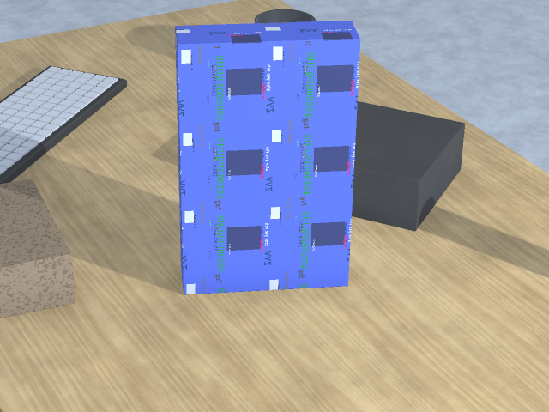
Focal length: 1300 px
what depth is the box seen at (266, 154) at
Answer in a sentence. I'd estimate 137 cm.
With pixel (176, 275) as zero, what's the depth of pixel (163, 113)? Answer in a sentence. It's 37 cm deeper.
What's the camera depth reading for pixel (255, 24)? Answer in a sentence. The camera is 134 cm from pixel (255, 24).
Are the camera and pixel (205, 185) separated by more than 210 cm? Yes or no? No.
